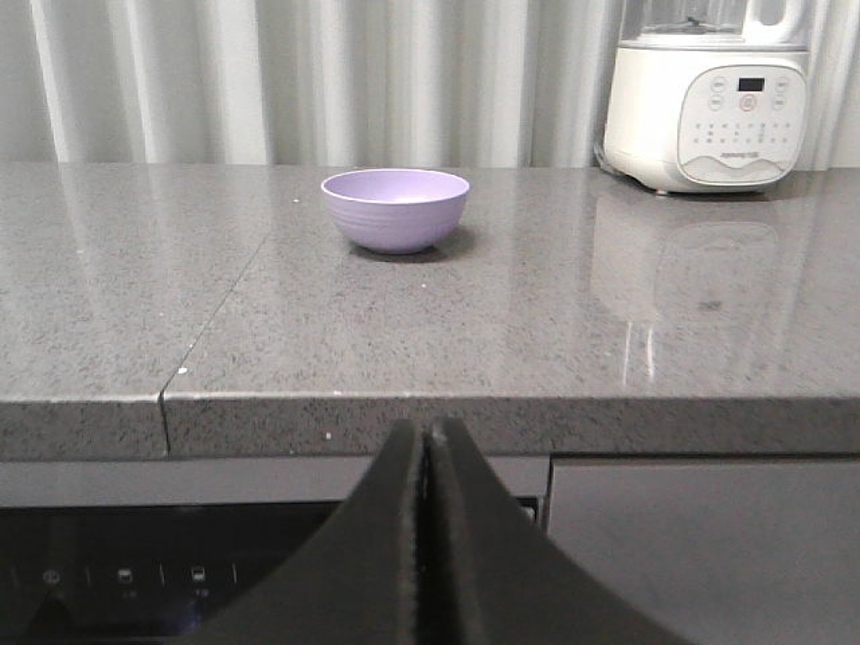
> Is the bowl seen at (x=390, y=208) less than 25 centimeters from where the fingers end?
No
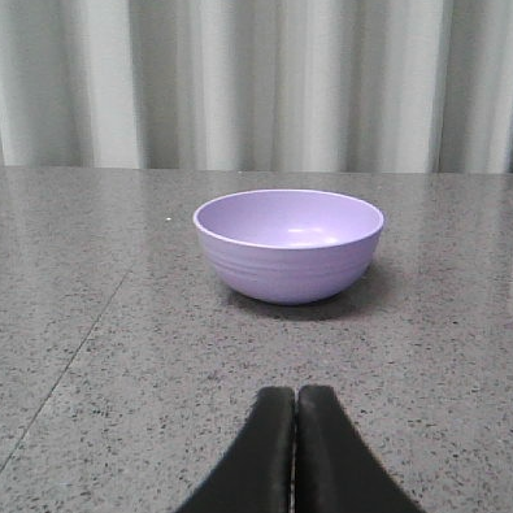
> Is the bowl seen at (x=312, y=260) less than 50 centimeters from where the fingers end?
Yes
